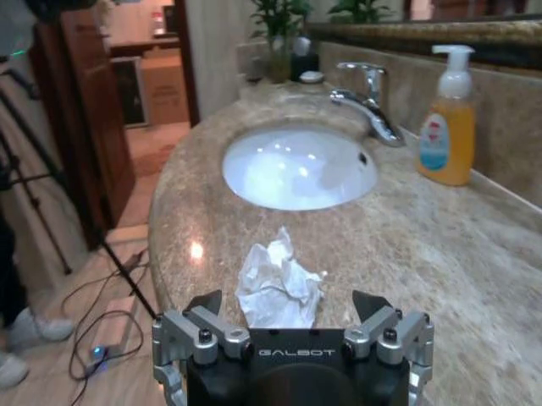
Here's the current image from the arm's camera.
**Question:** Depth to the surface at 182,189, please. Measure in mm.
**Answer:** around 510 millimetres

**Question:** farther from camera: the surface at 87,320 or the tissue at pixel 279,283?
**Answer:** the surface at 87,320

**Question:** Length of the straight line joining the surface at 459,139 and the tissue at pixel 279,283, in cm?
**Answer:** around 34.6 centimetres

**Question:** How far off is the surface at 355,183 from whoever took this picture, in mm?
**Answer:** around 509 millimetres

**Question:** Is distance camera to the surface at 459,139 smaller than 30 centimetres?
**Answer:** no

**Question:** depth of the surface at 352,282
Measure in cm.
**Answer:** around 30.3 centimetres

